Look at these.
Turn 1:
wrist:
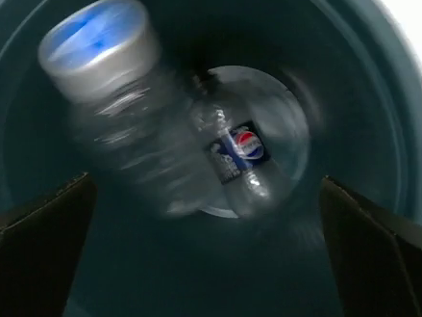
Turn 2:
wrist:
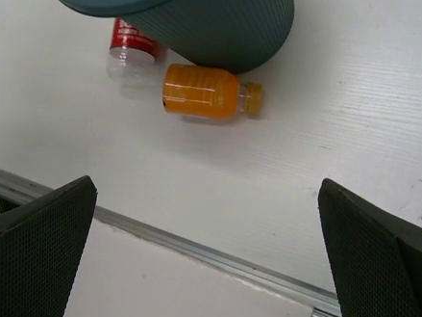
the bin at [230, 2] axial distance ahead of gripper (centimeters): 21.1
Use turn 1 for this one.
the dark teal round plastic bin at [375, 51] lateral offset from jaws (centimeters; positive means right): 7.1
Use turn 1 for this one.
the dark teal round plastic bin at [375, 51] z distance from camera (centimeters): 15.8
